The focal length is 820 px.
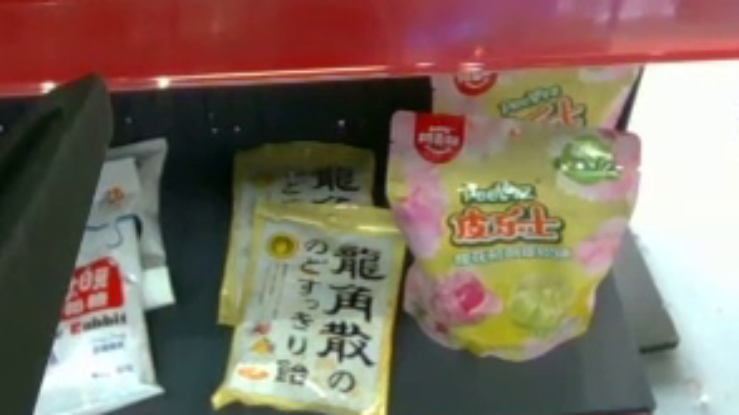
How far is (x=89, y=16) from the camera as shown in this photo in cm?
30.4

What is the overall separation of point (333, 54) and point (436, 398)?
1.399ft

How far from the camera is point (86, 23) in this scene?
30.5cm

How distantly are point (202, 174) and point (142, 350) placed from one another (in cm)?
20.6

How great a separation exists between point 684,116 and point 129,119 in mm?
1098

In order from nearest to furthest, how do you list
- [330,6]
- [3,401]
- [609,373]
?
[3,401] → [330,6] → [609,373]

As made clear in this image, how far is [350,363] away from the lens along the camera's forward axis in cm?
67.3

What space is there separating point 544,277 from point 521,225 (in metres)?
0.063

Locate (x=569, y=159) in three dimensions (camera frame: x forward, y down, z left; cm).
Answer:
(58.5, -3.5, -14.2)

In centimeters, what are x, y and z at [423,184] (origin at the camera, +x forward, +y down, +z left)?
(60.3, -1.8, -3.9)

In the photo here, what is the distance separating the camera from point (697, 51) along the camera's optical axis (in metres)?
0.344

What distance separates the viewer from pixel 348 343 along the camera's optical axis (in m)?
0.683

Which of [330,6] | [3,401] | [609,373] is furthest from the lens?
[609,373]

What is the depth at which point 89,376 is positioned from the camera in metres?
0.652

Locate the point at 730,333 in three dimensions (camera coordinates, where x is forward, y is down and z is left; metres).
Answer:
(1.293, 0.191, -0.557)

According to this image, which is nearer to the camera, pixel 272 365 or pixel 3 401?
pixel 3 401

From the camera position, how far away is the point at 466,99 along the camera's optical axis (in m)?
0.570

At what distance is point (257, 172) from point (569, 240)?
31.5 centimetres

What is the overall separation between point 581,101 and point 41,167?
51.1 cm

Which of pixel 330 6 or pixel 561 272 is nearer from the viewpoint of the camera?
pixel 330 6

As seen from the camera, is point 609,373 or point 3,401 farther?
point 609,373

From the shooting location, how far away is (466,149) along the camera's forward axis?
1.931ft

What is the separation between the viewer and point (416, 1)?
0.315 meters
